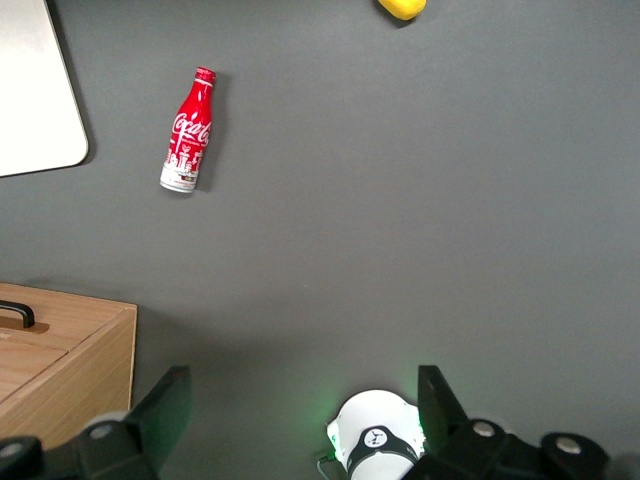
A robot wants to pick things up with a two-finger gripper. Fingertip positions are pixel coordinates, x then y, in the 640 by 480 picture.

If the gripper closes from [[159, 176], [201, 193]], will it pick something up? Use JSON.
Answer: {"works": false, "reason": "off_balance"}

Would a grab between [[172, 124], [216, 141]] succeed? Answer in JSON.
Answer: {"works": true}

